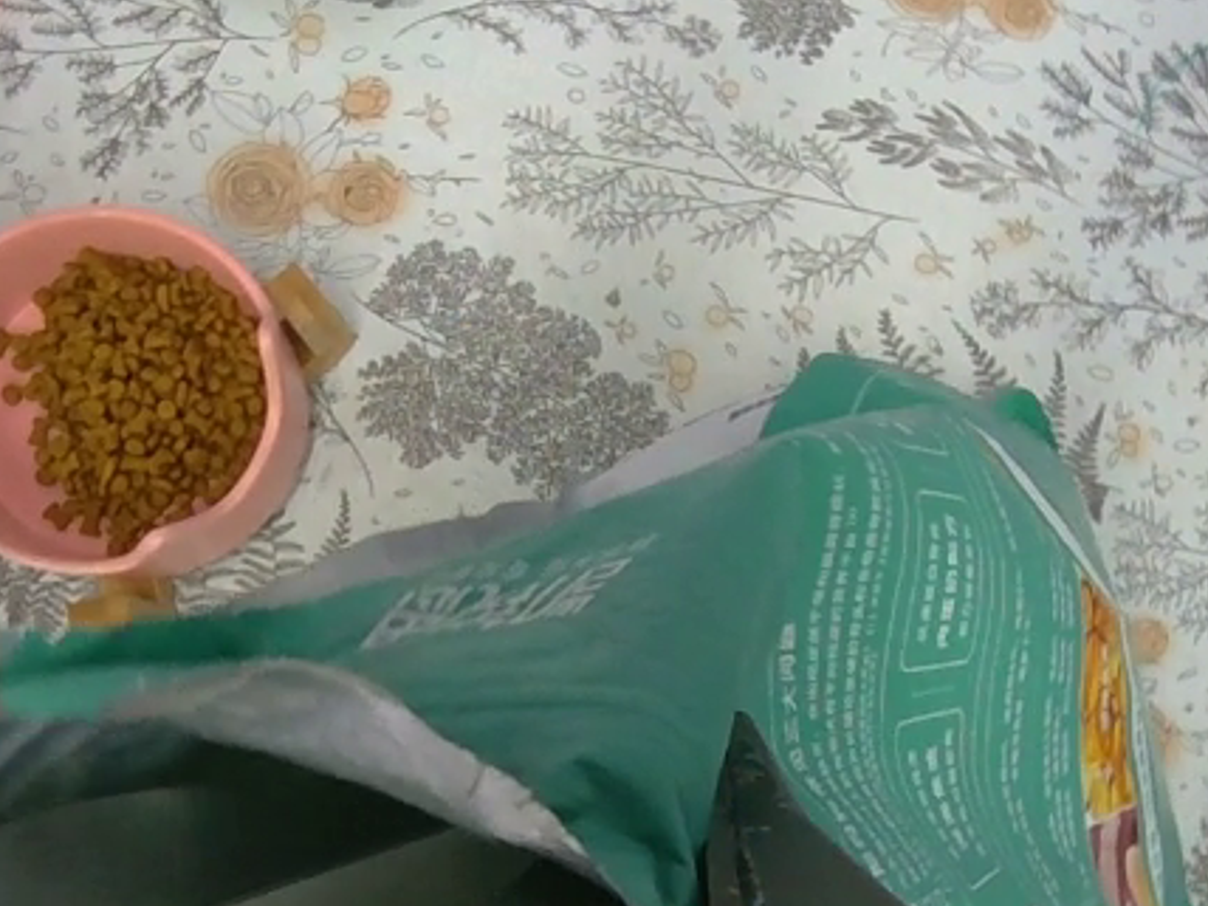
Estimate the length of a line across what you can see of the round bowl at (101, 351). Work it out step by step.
True size ≈ 12.7 cm
Endpoints: (101, 207), (101, 574)
Size in the image = 574 - 207 = 367 px
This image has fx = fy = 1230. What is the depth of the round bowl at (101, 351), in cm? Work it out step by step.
Distance = focal length · true size / size in the image = 1230 · 12.7 / 367 = 42.6 cm
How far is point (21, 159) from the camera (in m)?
0.47
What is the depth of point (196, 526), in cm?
39.0
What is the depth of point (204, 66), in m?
0.48
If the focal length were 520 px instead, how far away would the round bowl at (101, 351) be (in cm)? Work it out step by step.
Distance = focal length · true size / size in the image = 520 · 12.7 / 367 = 18.0 cm
